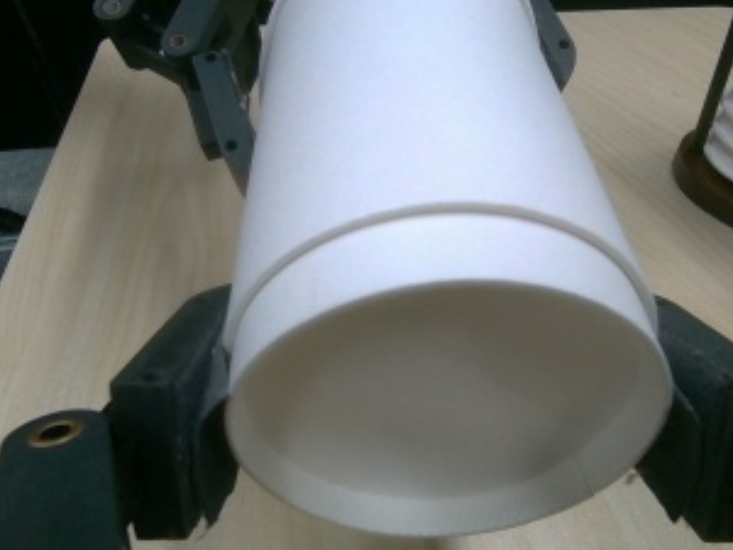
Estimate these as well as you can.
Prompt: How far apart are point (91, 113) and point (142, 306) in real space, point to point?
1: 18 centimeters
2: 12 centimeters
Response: 1: 18 centimeters

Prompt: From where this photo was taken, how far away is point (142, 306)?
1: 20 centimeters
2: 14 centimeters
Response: 1: 20 centimeters

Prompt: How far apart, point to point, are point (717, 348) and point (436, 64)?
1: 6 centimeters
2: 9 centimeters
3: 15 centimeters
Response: 1: 6 centimeters

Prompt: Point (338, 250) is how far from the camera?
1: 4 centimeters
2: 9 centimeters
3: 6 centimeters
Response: 3: 6 centimeters

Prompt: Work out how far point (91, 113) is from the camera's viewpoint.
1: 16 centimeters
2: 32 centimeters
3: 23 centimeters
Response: 2: 32 centimeters

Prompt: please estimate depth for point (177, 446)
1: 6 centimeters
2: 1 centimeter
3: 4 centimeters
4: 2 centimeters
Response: 1: 6 centimeters

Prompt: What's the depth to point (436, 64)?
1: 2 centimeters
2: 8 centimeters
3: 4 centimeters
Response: 2: 8 centimeters

